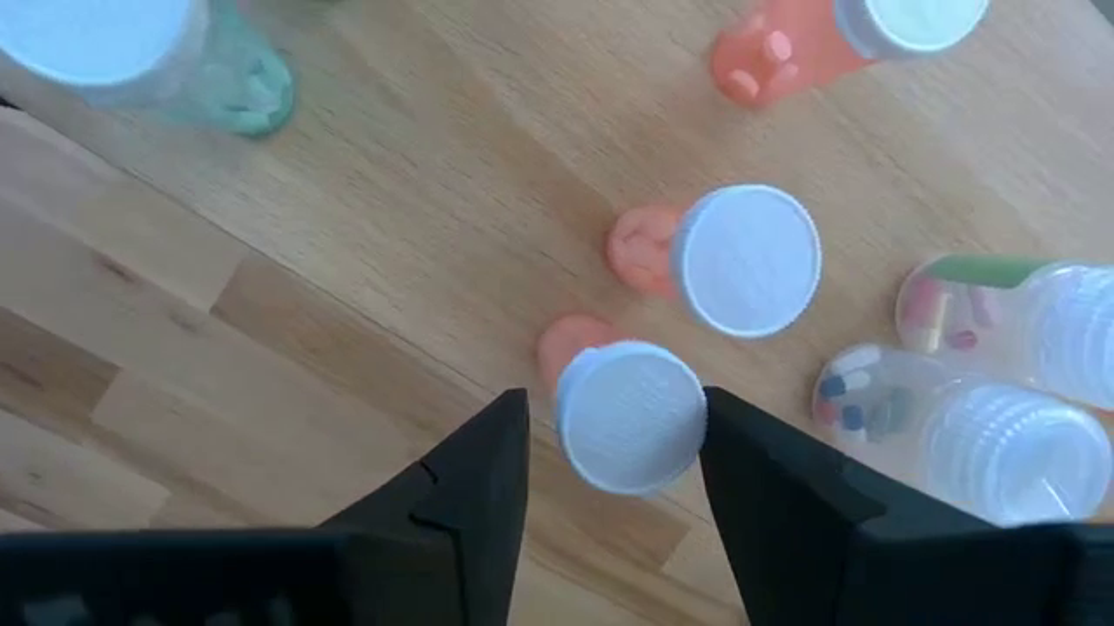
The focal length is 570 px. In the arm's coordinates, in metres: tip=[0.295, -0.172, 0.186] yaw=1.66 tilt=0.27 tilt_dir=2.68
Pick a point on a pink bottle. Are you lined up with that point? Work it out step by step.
Pink bottle: pixel (630, 414)
Spot straight below the gripper: (622, 410)
Offset right in the image ≈ -0.003 m
Offset up in the image ≈ 0.003 m
Image right, in the arm's axes = (cos(yaw), sin(yaw)) = (cos(1.66), sin(1.66)) = (-0.089, 0.996)
Image up, in the arm's axes = (-sin(yaw), cos(yaw)) = (-0.996, -0.089)
Move = offset right × image right + offset up × image up = -0.003 × (-0.089, 0.996) + 0.003 × (-0.996, -0.089) = (-0.003, -0.003) m
Target = tip + move = (0.295, -0.172) + (-0.003, -0.003) = (0.292, -0.175) m
Length of the move = √((-0.003)² + (-0.003)²) = 0.004 m
Lined up (within 0.02 m)? 0.004 < 0.02, so yes
